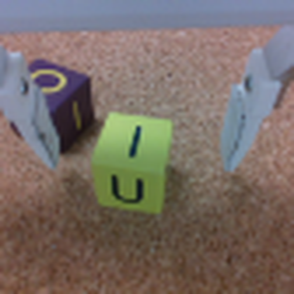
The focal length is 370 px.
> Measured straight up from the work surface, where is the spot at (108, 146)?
about 1.4 inches
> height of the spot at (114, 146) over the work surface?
about 1.4 inches
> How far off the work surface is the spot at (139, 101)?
about 0.0 inches
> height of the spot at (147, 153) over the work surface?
about 1.4 inches
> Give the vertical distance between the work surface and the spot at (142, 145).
about 1.4 inches
